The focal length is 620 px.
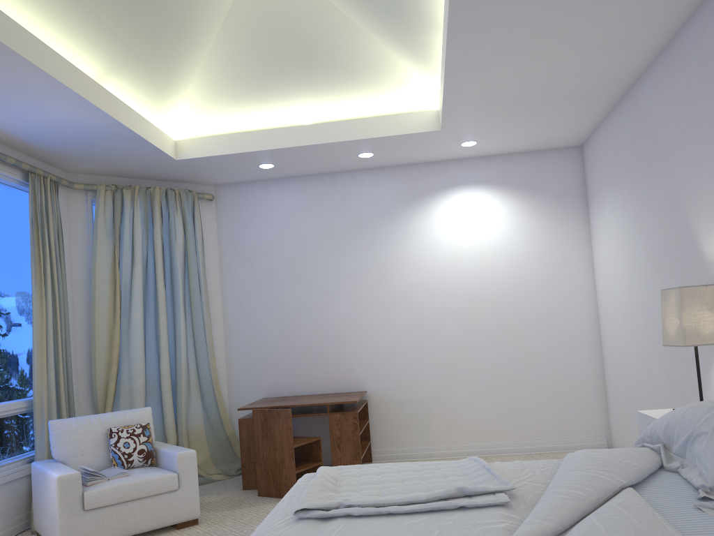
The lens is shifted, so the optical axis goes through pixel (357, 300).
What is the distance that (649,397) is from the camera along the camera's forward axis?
4.04 m

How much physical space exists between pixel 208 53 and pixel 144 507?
295 centimetres

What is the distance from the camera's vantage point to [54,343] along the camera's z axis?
4314 mm

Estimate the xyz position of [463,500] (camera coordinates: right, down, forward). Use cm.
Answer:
(33, 61, 189)

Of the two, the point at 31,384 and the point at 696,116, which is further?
the point at 31,384

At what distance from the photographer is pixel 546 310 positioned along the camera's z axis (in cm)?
512

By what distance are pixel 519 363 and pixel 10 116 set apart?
403cm

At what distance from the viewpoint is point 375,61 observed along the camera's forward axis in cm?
427

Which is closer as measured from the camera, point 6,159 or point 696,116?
point 696,116

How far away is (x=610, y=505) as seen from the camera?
1700 mm

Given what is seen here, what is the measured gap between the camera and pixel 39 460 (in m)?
4.06

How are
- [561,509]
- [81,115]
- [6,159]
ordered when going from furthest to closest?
[6,159] → [81,115] → [561,509]

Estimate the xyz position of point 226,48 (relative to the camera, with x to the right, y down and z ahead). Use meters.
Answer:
(-0.89, -1.71, 4.18)

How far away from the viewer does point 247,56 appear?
4.23 m

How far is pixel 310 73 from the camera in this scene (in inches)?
171

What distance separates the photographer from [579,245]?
5113 mm

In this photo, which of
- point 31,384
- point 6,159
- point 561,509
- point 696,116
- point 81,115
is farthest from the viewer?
point 31,384

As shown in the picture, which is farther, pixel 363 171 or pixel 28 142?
pixel 363 171

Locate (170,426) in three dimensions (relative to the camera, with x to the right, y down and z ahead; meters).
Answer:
(-1.48, 1.00, 4.91)

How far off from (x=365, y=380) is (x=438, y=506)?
343 centimetres

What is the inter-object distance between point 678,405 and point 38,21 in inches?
159

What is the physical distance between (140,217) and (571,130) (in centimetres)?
344

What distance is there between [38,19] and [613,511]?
3.35 meters
